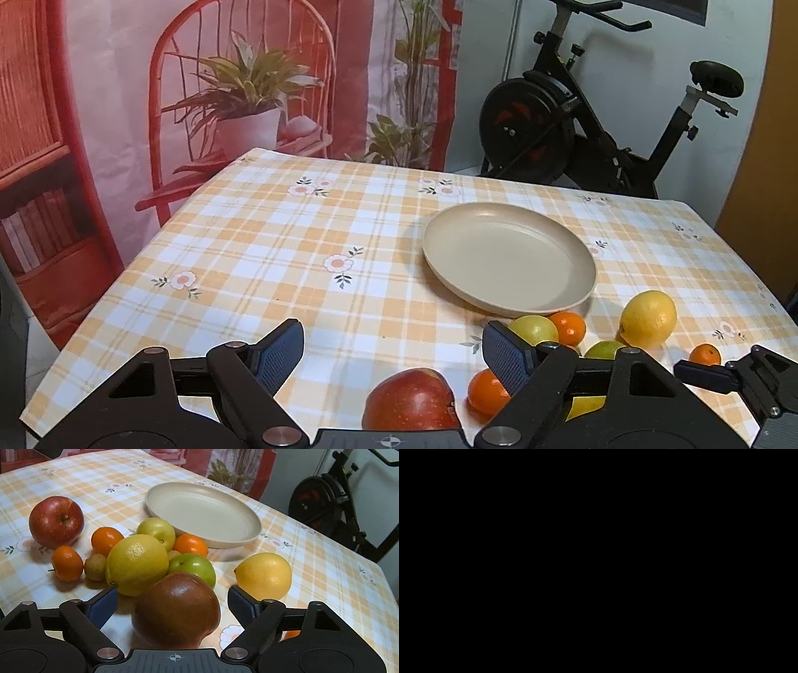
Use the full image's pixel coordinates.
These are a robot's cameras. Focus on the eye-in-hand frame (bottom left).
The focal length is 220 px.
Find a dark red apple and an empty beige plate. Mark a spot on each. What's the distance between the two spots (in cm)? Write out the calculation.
Dark red apple: at (177, 610), depth ≈ 11.8 cm
Empty beige plate: at (203, 515), depth ≈ 37.4 cm
Gap in the image plane ≈ 9.4 cm
Depth gap = 37.4 - 11.8 = 25.6 cm
Straight-line distance = √(gap in the image plane² + depth gap²) = √(9.4² + 25.6²) = 27.3 cm
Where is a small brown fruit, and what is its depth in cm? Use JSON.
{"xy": [95, 566], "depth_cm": 20.1}
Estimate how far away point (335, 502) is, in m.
1.007
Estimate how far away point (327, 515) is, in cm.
109.6
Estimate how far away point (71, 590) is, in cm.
19.6
